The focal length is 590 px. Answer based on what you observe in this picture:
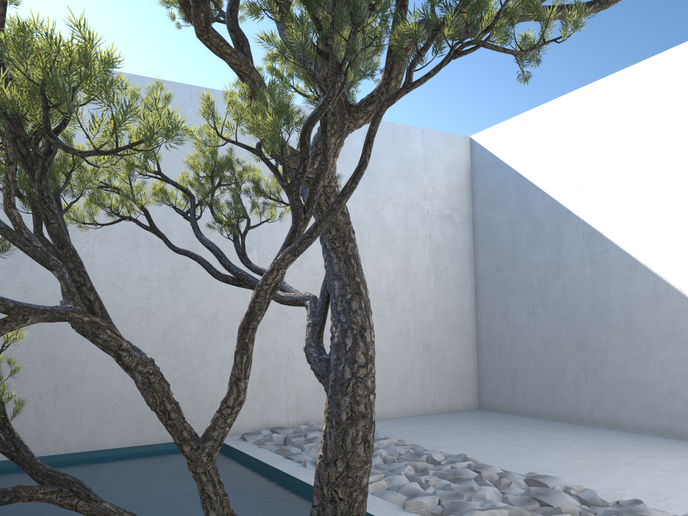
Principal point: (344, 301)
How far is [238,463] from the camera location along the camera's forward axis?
3886 mm

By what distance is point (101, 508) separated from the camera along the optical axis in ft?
5.16

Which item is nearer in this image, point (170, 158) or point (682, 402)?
point (682, 402)

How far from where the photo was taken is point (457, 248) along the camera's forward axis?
5894mm

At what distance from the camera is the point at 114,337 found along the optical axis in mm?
1255

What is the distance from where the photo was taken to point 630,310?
448 cm

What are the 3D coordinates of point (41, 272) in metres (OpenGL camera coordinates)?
(-2.07, 0.20, -4.07)

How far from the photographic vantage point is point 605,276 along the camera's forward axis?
468 centimetres

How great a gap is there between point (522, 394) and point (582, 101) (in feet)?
8.42

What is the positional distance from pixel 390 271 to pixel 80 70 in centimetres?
468

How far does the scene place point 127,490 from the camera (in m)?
3.27

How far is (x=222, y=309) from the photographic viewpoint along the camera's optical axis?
468 centimetres

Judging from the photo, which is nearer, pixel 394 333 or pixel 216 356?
pixel 216 356

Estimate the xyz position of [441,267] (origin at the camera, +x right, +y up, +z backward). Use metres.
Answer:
(0.94, 0.33, -5.78)

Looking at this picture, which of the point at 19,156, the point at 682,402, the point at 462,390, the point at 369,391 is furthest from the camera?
the point at 462,390

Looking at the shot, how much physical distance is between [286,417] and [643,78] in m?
3.78

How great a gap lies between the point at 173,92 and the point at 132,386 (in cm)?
226

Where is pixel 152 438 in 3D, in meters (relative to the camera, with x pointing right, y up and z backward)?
(-1.41, -1.01, -4.37)

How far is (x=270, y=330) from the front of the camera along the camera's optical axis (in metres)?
4.87

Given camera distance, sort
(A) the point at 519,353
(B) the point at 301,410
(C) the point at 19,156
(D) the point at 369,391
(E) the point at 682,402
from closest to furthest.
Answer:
(C) the point at 19,156, (D) the point at 369,391, (E) the point at 682,402, (B) the point at 301,410, (A) the point at 519,353

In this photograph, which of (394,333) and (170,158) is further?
(394,333)

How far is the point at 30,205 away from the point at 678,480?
317 cm

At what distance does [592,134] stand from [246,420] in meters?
3.60
